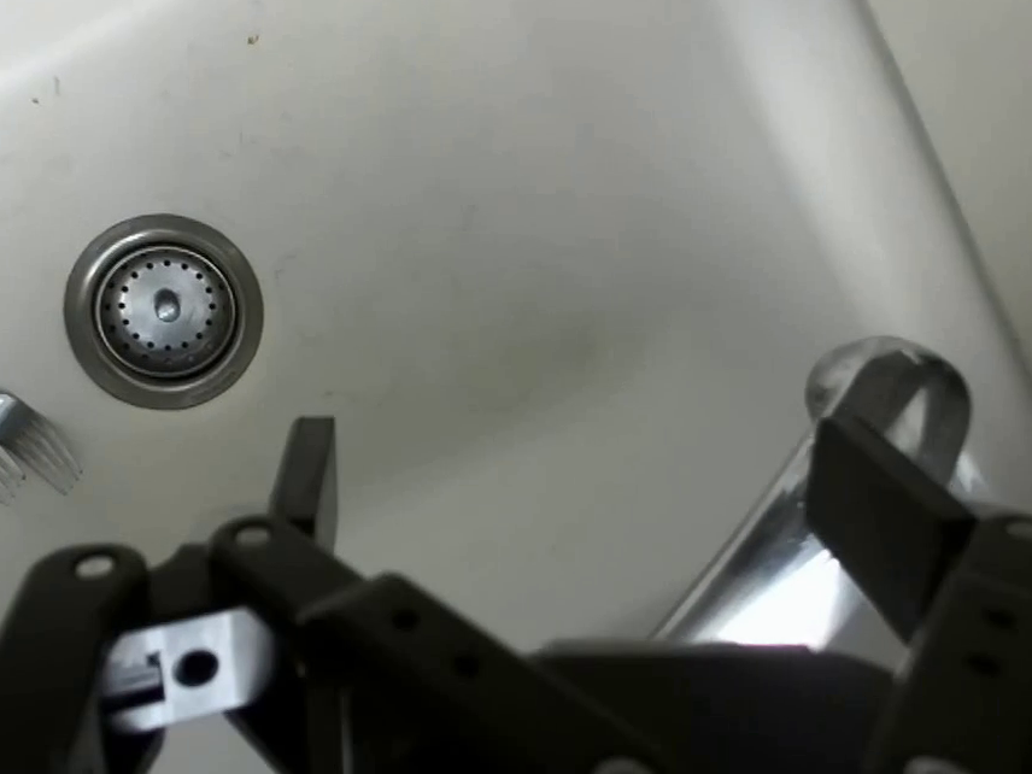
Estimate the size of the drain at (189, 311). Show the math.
Physical size ≈ 11.3 cm
Edge pixels: (65, 311), (261, 311)
Apparent size = 261 − 65 = 196 px
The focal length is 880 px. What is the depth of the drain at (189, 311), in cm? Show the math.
Distance = focal length × physical size ÷ apparent size = 880 × 11.3 ÷ 196 = 50.7 cm
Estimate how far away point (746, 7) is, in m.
0.329
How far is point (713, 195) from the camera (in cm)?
40.9
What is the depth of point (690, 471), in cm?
47.7
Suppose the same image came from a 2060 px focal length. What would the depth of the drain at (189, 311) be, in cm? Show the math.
Distance = focal length × physical size ÷ apparent size = 2060 × 11.3 ÷ 196 = 118.8 cm
